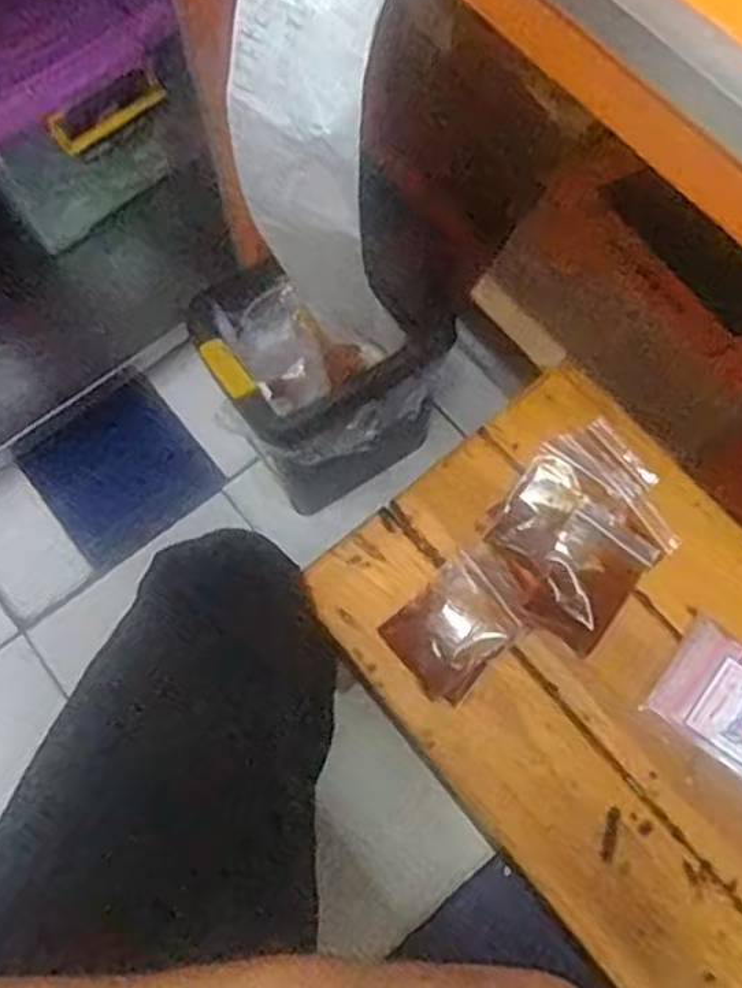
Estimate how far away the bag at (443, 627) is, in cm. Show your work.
Opposite edges: (505, 575), (409, 671)
Physical size ~ 9.8 cm
Apparent size = sqrt((505 - 409)**2 + (671 - 575)**2) = 136 px
Focal length ~ 860 px
Distance = focal length * physical size / apparent size = 860 * 9.8 / 136 = 62.0 cm
